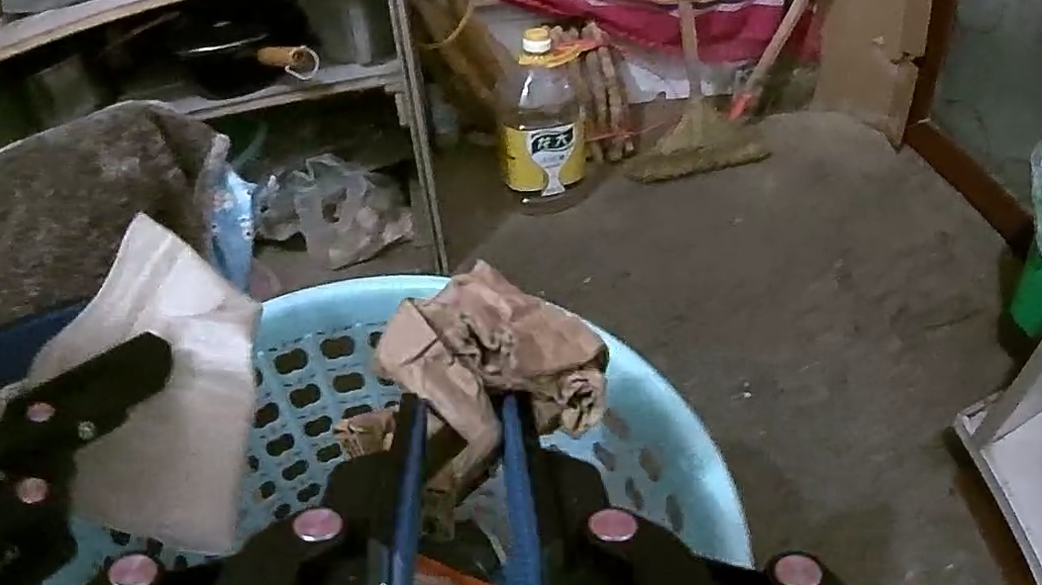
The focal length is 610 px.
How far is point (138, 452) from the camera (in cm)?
14.7
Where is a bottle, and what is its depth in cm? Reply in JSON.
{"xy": [538, 107], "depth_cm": 105.1}
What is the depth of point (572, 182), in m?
1.120
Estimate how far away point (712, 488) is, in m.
0.182
